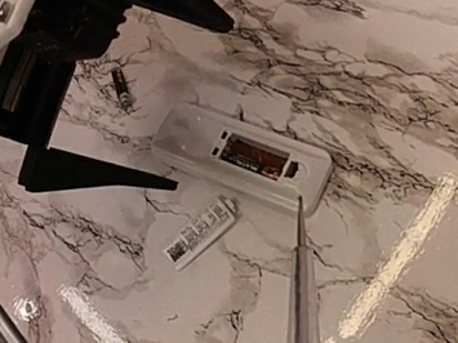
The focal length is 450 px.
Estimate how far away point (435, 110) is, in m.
0.321
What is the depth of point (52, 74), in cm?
19.6
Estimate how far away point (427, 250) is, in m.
0.281
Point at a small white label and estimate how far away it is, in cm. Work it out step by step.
Position in the image: (216, 219)
Edges: (171, 260), (233, 203)
Apparent size = √((233 − 171)² + (260 − 203)²) = 84 px
True size ≈ 6.0 cm
Distance from the camera = focal length × true size ÷ apparent size = 450 × 6.0 ÷ 84 = 32.1 cm
